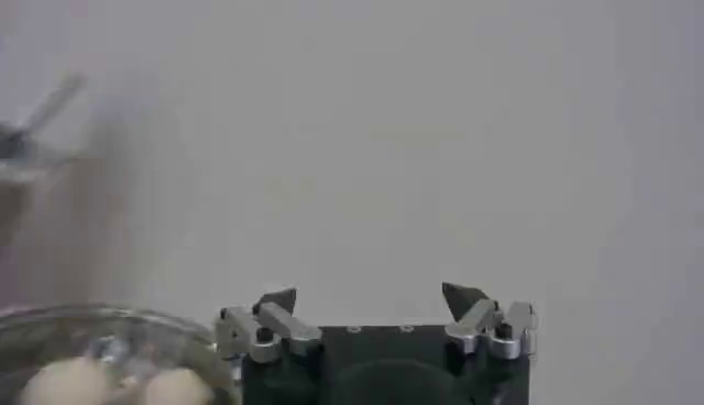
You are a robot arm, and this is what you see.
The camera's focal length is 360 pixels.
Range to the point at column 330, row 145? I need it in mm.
624 millimetres
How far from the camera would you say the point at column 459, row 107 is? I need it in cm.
50.4 centimetres
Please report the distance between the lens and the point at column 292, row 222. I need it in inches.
25.3 inches
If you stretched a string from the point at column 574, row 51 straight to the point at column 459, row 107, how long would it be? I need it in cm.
15.1 centimetres
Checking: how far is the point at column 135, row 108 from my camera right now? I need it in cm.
81.5 centimetres
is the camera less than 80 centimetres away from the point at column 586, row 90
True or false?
true
